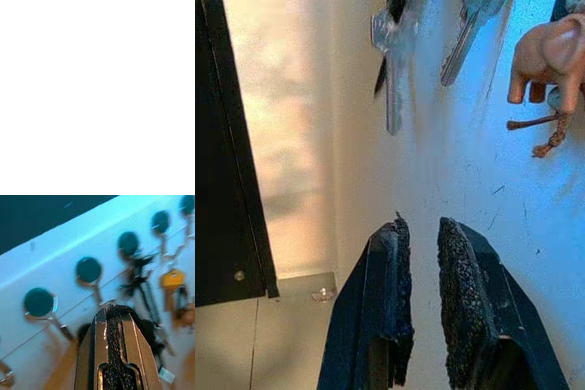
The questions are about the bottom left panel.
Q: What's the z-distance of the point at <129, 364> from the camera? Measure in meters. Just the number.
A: 0.065
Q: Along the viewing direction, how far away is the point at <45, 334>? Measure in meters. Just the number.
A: 0.123
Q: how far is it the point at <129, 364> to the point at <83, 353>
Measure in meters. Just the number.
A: 0.021
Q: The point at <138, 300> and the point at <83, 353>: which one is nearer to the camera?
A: point at <83, 353>
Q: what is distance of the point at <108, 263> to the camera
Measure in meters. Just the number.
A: 0.137
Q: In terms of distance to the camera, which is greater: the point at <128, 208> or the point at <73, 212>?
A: point at <128, 208>
